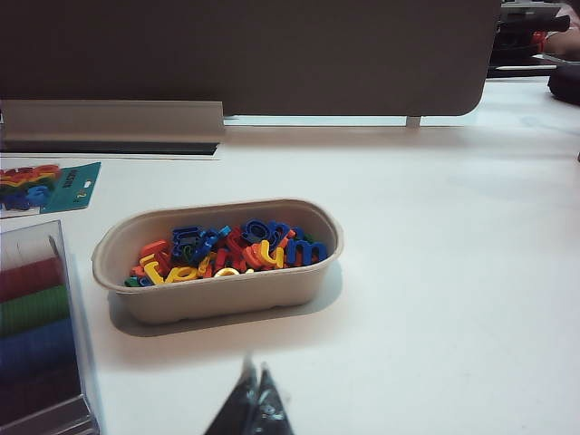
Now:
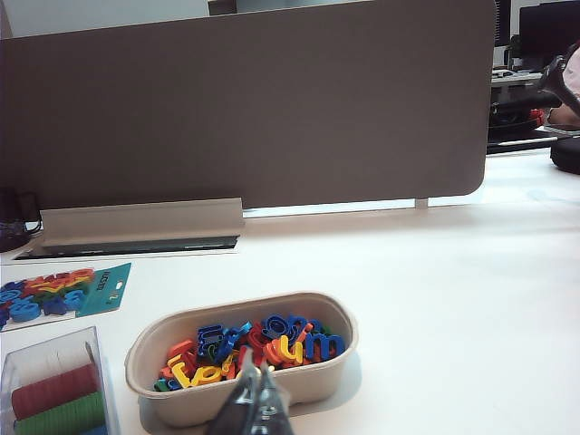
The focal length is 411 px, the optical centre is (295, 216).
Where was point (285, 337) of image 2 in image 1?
[266, 242]
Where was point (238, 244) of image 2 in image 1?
[218, 151]
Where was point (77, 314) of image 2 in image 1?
[41, 211]
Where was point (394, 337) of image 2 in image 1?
[377, 249]
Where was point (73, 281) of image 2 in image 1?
[37, 176]
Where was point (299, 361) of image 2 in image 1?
[280, 266]
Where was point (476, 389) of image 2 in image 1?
[456, 301]
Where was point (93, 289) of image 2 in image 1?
[59, 186]
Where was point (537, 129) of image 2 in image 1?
[537, 56]
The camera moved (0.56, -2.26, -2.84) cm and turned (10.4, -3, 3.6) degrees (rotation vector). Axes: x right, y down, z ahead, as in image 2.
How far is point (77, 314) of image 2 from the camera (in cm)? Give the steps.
Same point in image 1: (41, 211)
Lens distortion: small
With the camera's turn undone = (41, 211) rotated by (-10.4, 3, -3.6) degrees = (68, 300)
Parallax in y = 300 − 314 = -14 px
Pixels from centre = 300 − 216 = 84 px
Depth = (focal length × move down − pixels from centre × move ahead) ÷ parallax = (411 × (-2.26) − 84 × (-2.84)) ÷ (-14) = (-928.86 − (-238.56)) ÷ (-14) = -690.3 ÷ (-14) = 49.3 cm
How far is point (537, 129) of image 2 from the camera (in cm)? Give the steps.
Same point in image 1: (537, 56)
Lens distortion: small
With the camera's turn undone = (537, 56) rotated by (-10.4, 3, -3.6) degrees = (544, 119)
Parallax in y = 119 − 129 = -10 px
Pixels from centre = 119 − 216 = -97 px
Depth = (focal length × move down − pixels from centre × move ahead) ÷ parallax = (411 × (-2.26) − (-97) × (-2.84)) ÷ (-10) = (-928.86 − 275.48) ÷ (-10) = -1204.34 ÷ (-10) = 120.4 cm
